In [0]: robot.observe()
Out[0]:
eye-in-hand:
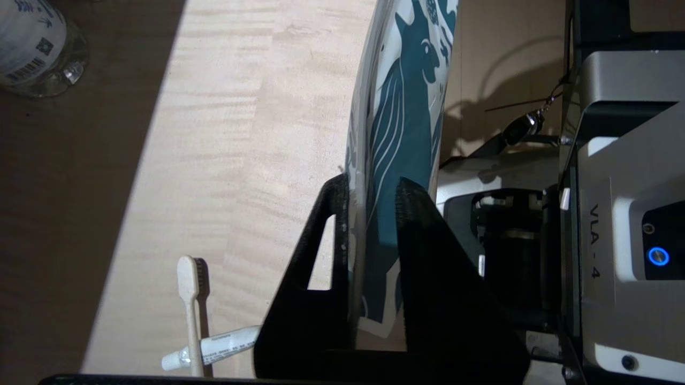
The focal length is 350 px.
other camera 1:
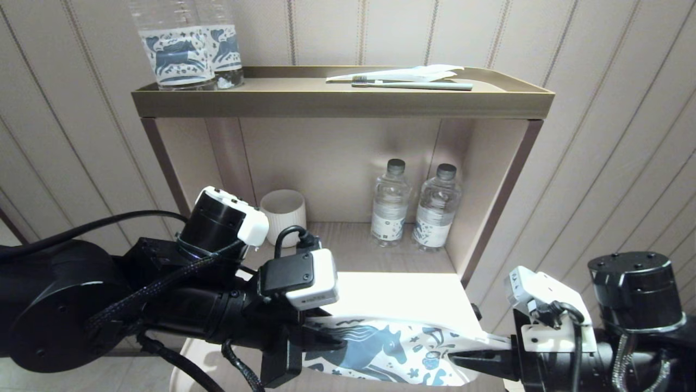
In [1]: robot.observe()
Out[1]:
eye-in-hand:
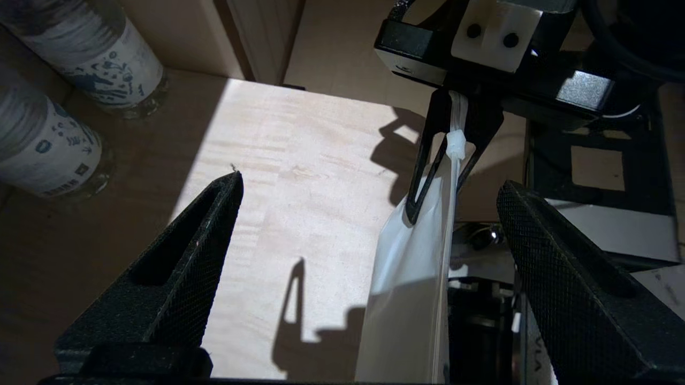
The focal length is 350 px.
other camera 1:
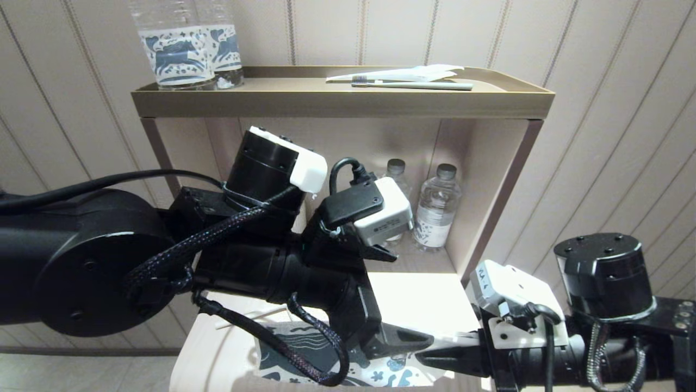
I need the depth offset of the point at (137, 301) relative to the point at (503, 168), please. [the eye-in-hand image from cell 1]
-1054 mm
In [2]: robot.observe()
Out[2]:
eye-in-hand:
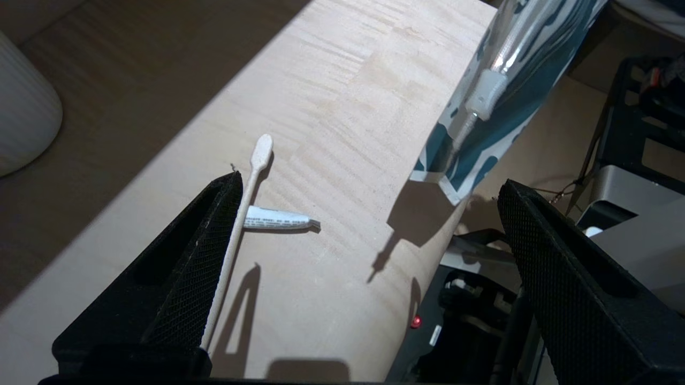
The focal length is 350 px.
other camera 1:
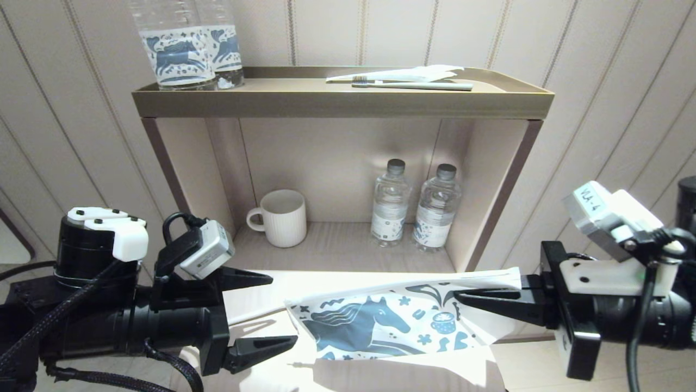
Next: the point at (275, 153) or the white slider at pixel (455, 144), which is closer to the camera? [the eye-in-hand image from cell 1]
The white slider at pixel (455, 144)
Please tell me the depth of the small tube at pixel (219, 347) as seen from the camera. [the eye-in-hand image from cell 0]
199 mm
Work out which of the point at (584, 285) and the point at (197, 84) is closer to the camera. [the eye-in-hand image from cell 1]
The point at (584, 285)
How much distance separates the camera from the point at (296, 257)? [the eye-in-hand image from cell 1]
280 mm
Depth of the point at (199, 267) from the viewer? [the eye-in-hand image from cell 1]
88 mm
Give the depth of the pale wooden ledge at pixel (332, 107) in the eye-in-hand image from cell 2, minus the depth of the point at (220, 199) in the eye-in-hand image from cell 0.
40 mm
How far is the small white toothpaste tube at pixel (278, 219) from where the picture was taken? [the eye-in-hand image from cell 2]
216 mm
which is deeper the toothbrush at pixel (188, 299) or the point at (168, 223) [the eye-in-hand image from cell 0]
The point at (168, 223)
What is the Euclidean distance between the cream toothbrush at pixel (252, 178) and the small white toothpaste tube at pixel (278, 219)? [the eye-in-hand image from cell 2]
32 mm
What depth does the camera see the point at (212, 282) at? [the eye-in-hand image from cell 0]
221 mm
